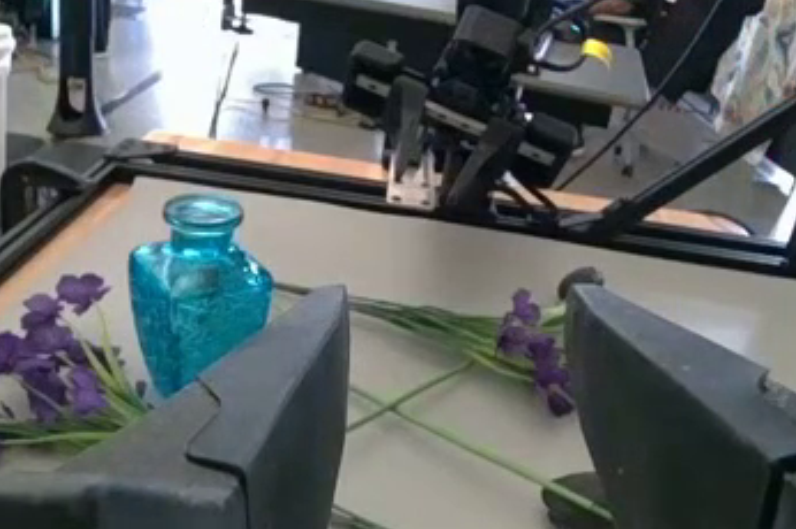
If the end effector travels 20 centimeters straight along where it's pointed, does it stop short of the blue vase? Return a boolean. true
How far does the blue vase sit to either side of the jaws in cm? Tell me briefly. About 12.1 centimeters to the left, I think.
